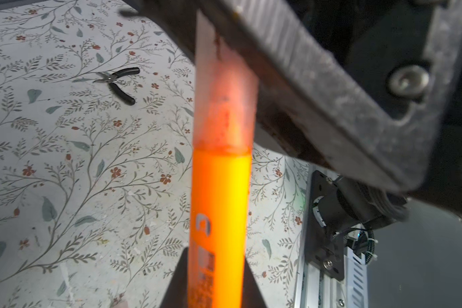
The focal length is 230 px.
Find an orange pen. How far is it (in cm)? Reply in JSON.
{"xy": [208, 296], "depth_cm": 5.9}
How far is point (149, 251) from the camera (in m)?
0.293
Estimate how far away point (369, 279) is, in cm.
39.5
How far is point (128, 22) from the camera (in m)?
0.589
